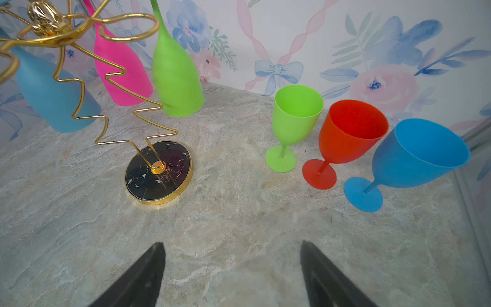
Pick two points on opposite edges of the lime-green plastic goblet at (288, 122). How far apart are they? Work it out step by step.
Real size ~ 18.5 cm
Edges: (268, 165), (306, 86)
Size in the image = sqrt((306 - 268)**2 + (165 - 86)**2) = 88 px
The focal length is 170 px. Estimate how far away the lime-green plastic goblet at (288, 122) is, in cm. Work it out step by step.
Distance = focal length * real size / size in the image = 170 * 18.5 / 88 = 35.7 cm
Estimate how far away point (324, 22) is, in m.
0.395
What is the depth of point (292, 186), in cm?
38.8
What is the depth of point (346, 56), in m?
0.424
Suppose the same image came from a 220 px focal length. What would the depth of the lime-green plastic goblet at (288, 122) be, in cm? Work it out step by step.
Distance = focal length * real size / size in the image = 220 * 18.5 / 88 = 46.2 cm
